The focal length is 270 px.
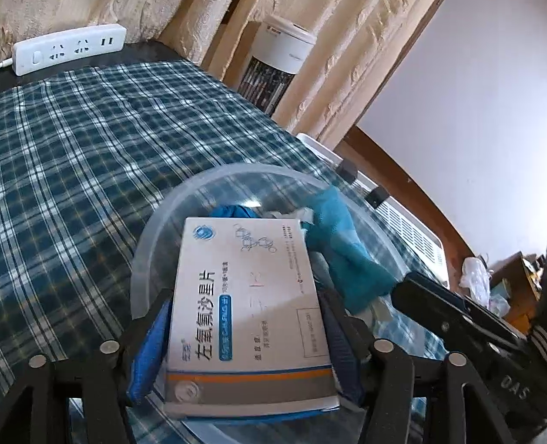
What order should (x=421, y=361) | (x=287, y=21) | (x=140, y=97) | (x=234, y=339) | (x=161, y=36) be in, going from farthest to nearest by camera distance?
(x=287, y=21) > (x=161, y=36) > (x=140, y=97) > (x=234, y=339) > (x=421, y=361)

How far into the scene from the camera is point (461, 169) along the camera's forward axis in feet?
6.550

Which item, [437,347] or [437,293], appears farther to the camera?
[437,347]

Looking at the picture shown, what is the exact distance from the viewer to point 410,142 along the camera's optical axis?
2194 millimetres

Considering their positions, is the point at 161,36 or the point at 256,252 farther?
the point at 161,36

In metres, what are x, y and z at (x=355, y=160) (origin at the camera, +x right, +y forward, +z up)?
(0.761, 2.342, 0.560)

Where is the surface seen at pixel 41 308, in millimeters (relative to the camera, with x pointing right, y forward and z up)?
(-130, 104, -50)

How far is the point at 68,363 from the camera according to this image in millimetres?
60

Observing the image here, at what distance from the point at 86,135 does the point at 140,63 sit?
0.643 ft

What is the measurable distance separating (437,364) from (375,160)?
2656 millimetres

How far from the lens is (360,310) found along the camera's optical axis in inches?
6.80

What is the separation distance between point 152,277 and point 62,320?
0.064m

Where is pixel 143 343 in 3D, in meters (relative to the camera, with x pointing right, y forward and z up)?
(-0.042, 0.075, -0.041)

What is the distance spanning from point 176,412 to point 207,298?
0.049m

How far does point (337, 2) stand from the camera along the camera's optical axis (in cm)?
45.1

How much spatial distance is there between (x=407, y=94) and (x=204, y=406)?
2575 millimetres

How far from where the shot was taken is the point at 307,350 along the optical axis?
0.311 ft

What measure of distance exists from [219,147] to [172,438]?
0.249 meters

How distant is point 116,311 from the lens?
12.8 centimetres

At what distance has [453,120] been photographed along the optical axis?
185.0 cm

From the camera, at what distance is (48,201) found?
0.464ft

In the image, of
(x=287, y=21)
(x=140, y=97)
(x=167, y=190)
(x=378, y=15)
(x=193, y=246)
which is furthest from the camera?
(x=378, y=15)

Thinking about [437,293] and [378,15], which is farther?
[378,15]
